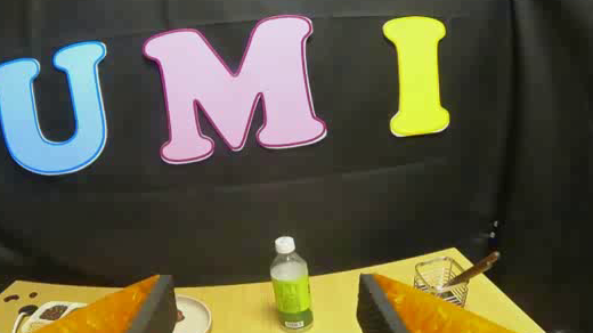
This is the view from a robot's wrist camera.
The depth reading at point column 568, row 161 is 789 mm.
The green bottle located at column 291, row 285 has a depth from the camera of 567 mm.
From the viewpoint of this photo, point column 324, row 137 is 820 mm away.
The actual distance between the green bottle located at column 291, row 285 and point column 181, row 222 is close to 359 mm.
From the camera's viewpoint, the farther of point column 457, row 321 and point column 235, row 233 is point column 235, row 233.
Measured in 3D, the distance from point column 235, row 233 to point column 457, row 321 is 767 mm.
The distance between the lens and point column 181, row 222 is 814 mm.
